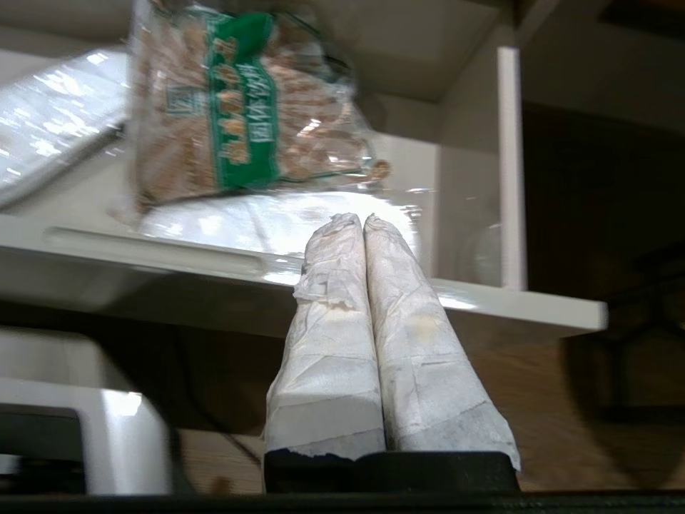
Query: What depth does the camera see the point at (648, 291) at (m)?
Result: 1.052 meters
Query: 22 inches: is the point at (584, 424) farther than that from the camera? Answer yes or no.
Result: Yes
